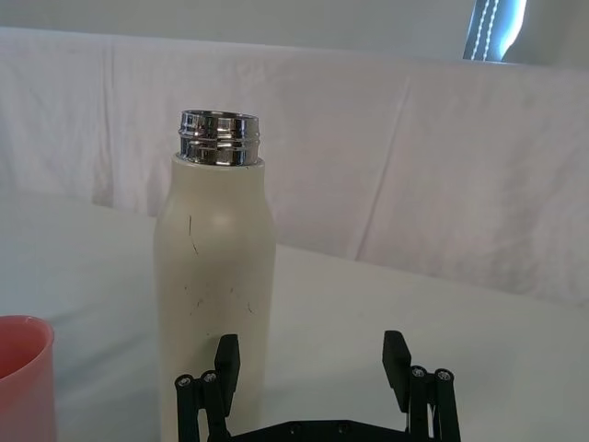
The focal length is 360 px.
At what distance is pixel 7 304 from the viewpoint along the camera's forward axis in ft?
1.259

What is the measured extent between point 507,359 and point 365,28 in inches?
25.74

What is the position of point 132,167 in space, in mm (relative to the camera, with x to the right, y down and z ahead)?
(-330, -119, 722)

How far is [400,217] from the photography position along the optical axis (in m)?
0.580

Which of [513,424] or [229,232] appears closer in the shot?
[229,232]

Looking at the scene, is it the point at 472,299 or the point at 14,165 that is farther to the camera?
the point at 14,165

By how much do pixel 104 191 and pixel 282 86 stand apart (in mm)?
451

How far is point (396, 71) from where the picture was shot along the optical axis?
52.5 centimetres

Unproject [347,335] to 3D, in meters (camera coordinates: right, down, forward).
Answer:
(0.053, 0.117, 0.389)

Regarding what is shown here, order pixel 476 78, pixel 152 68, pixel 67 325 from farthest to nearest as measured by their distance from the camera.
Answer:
1. pixel 152 68
2. pixel 476 78
3. pixel 67 325

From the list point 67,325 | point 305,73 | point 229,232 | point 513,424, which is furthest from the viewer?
point 305,73

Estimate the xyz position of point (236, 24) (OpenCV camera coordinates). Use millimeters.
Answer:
(-137, -455, 810)

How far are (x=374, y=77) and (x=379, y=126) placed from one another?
0.071m

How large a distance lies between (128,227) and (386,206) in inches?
17.07

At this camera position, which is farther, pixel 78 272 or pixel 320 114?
pixel 320 114

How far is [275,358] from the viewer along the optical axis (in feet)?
1.130

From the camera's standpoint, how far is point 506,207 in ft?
1.771

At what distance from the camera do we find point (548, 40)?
660 mm

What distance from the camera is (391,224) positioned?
0.586 meters

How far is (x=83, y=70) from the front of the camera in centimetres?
68.9

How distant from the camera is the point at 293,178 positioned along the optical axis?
0.613 metres

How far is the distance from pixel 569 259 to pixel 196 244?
58.3cm

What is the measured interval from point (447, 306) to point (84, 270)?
474mm
